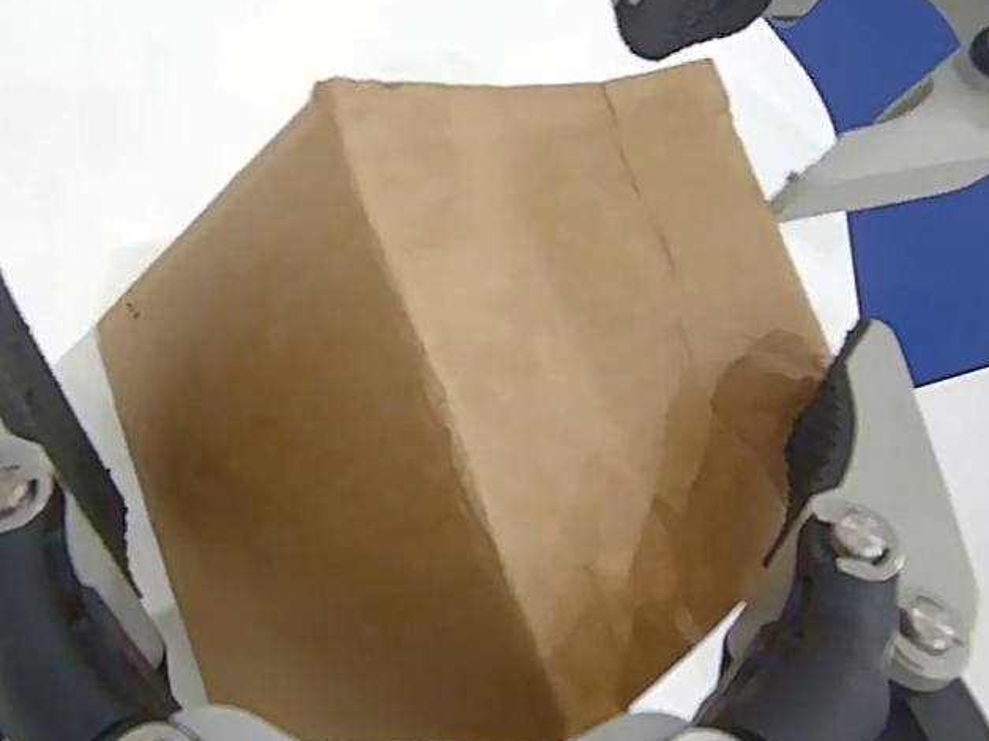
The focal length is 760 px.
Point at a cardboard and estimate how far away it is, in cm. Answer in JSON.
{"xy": [464, 388], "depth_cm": 8.7}
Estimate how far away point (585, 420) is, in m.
0.095
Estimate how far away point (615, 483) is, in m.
0.094
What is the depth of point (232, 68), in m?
0.194
